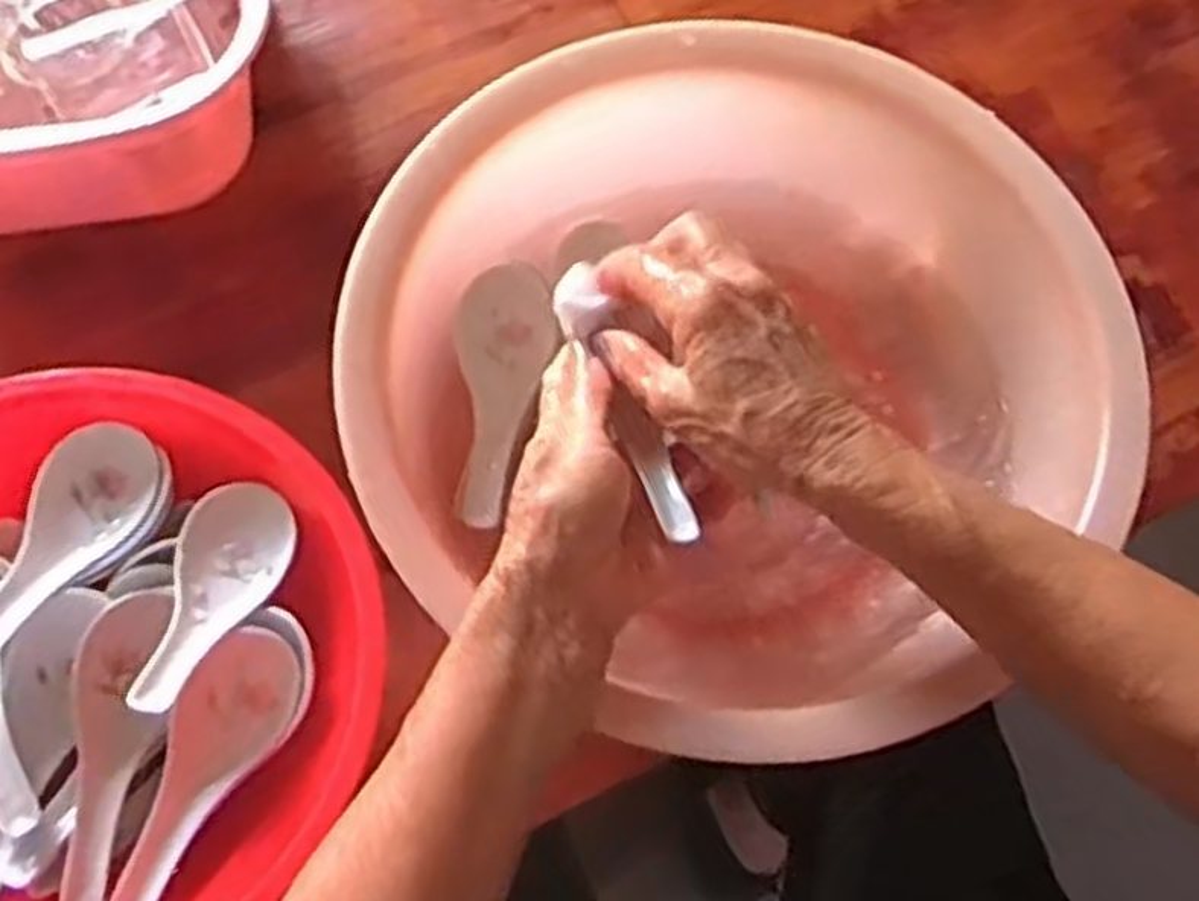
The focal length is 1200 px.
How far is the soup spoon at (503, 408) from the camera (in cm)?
54.8
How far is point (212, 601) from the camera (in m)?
0.476
